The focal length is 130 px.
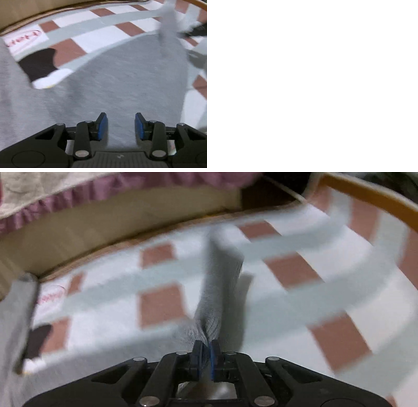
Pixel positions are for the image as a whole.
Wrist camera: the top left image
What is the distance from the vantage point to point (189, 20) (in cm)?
44.2

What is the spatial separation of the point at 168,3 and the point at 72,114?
0.643 m

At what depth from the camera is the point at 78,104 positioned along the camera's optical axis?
0.182 metres

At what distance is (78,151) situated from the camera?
0.065 meters

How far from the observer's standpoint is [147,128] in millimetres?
98

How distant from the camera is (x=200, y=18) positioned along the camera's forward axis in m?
0.401

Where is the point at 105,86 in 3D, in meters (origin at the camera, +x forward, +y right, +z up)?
(0.208, 0.003, -0.004)

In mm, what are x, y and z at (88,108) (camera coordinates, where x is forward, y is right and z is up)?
(179, -21, -34)

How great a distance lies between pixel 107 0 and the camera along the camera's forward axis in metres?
0.486

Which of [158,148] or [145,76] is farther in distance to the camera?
[145,76]

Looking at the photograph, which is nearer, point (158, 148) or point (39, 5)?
point (158, 148)

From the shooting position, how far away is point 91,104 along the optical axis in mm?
184

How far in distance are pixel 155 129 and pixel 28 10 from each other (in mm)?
483

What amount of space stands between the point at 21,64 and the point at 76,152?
0.798 feet

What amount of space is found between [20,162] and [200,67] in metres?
0.387

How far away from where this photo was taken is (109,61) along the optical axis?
0.800ft

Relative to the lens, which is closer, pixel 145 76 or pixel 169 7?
pixel 145 76
